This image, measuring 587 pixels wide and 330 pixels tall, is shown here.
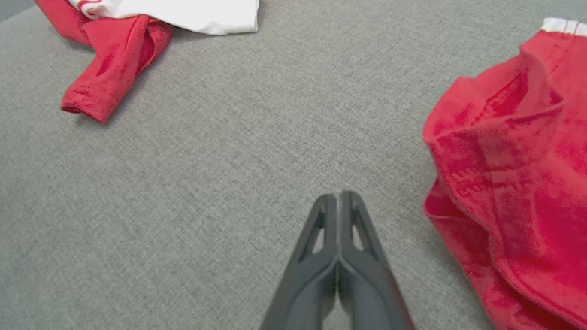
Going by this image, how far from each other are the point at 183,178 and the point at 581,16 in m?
0.27

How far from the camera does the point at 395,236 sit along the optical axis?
144 millimetres

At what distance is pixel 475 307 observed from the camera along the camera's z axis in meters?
0.12

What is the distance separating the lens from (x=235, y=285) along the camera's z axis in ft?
0.49

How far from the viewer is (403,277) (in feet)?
0.44

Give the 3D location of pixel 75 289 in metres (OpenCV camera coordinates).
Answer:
(-0.097, 0.056, 0.173)

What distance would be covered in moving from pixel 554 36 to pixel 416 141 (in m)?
0.07

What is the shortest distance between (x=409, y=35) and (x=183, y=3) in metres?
0.16

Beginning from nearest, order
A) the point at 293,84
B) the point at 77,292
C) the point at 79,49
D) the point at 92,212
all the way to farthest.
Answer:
the point at 77,292 → the point at 92,212 → the point at 293,84 → the point at 79,49

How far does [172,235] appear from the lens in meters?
0.17

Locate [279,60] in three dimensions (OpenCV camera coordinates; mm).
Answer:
(-9, -68, 242)

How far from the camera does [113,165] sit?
0.21 metres

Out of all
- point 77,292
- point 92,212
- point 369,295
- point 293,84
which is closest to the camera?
point 369,295

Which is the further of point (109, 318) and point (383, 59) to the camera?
point (383, 59)

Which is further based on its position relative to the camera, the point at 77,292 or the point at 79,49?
the point at 79,49

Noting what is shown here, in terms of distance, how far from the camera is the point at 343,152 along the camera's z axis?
0.586 feet

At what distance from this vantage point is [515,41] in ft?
0.70

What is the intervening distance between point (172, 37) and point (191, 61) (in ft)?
0.13

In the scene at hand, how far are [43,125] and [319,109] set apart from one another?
0.18m

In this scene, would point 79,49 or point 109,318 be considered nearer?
point 109,318

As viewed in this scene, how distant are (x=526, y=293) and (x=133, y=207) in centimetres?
17.3

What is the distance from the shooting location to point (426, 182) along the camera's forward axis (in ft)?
0.52

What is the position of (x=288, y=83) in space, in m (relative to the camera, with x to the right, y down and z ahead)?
(-0.002, -0.049, 0.223)
